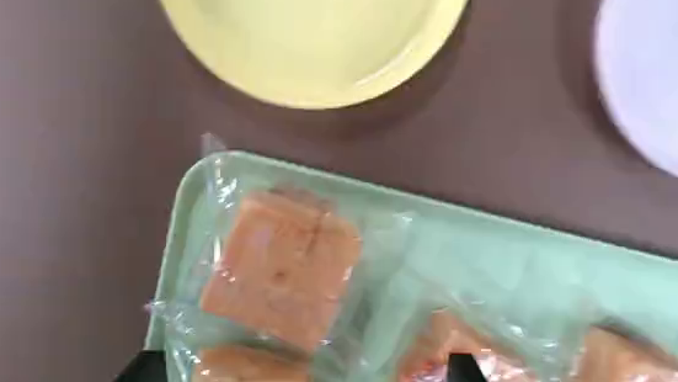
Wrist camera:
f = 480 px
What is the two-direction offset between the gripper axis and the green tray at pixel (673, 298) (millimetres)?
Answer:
Right: 239 millimetres / down: 36 millimetres.
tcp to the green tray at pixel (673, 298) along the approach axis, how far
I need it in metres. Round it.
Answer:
~0.17 metres.
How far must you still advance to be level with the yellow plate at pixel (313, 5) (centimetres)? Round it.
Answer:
~15 centimetres.
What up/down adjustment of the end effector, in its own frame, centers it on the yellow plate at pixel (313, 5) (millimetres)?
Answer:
Up: 152 millimetres.
